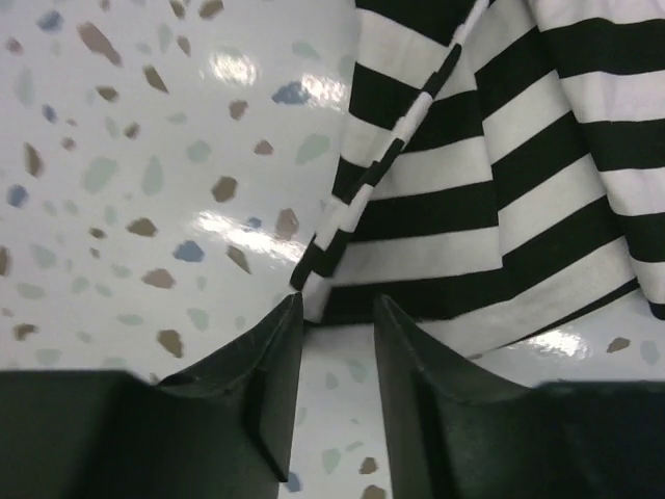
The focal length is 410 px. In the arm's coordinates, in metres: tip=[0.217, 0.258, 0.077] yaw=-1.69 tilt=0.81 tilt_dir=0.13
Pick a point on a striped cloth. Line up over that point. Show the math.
Striped cloth: pixel (511, 217)
Spot straight below the gripper: (367, 281)
Gap right in the image ≈ 0.067 m
Gap up in the image ≈ 0.031 m
Image right, in the arm's axes = (cos(yaw), sin(yaw)) = (cos(-1.69), sin(-1.69)) = (-0.119, -0.993)
Image up, in the arm's axes = (-sin(yaw), cos(yaw)) = (0.993, -0.119)
Move = gap right × image right + gap up × image up = 0.067 × (-0.119, -0.993) + 0.031 × (0.993, -0.119) = (0.023, -0.070) m
Goal = tip + move = (0.217, 0.258) + (0.023, -0.070) = (0.240, 0.188) m
Length of the move = √(0.023² + (-0.070)²) = 0.074 m
Lined up before the move (within 0.02 m)? 0.074 ≥ 0.02, so no
